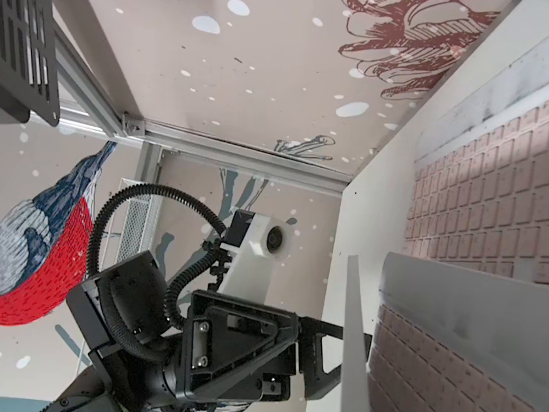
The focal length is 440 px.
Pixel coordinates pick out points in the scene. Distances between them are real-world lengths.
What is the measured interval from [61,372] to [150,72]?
1.672 feet

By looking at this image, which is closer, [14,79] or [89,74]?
[14,79]

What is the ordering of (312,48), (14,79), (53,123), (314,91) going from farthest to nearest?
(314,91) > (312,48) > (53,123) > (14,79)

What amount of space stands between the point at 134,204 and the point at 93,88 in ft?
0.67

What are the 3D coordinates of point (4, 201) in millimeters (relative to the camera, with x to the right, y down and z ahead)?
(-456, 1, 866)

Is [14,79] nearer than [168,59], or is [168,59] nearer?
[14,79]

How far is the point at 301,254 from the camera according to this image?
870 mm

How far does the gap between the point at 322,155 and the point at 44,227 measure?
0.51 meters

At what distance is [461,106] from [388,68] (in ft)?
0.58

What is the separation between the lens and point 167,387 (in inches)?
14.39

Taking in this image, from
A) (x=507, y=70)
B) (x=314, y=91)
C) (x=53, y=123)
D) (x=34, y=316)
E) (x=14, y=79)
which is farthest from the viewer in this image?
(x=34, y=316)

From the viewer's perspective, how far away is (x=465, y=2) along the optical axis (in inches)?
14.28

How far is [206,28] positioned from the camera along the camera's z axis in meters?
0.54

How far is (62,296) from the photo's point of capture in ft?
2.77

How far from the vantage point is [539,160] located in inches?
8.25

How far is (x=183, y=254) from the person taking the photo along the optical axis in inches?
33.98

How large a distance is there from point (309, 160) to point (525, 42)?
595mm

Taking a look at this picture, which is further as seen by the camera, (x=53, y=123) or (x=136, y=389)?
(x=53, y=123)

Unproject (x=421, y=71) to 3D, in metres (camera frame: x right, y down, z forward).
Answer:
(0.161, -0.134, 0.473)

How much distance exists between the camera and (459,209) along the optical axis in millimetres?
292

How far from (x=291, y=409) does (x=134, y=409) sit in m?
0.50

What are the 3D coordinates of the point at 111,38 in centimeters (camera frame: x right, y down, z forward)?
(-19.5, -19.1, 62.5)

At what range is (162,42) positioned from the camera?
1.961 feet
